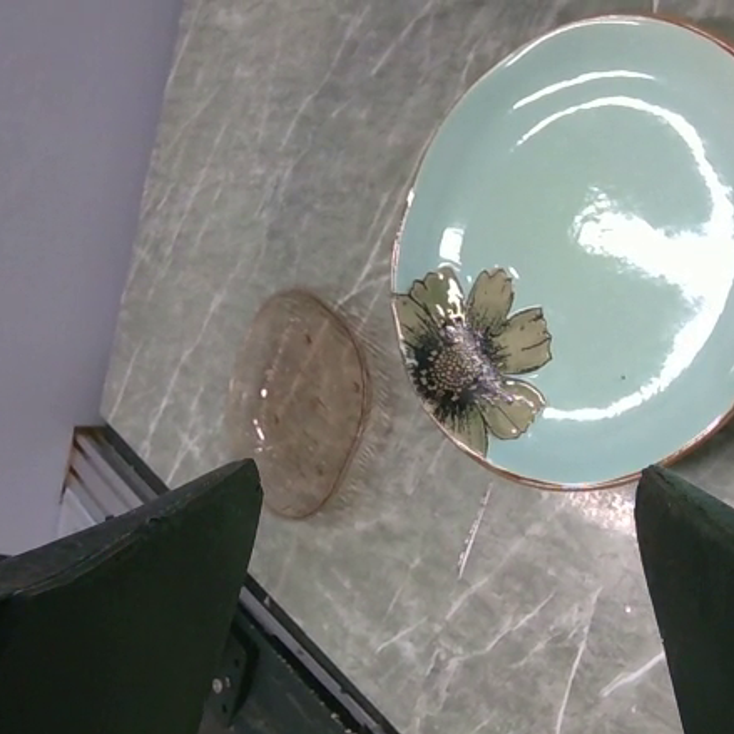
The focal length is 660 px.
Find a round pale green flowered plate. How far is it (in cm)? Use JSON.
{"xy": [604, 251], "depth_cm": 28.7}
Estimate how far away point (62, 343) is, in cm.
67.4
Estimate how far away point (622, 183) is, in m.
0.28
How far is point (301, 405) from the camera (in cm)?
45.8
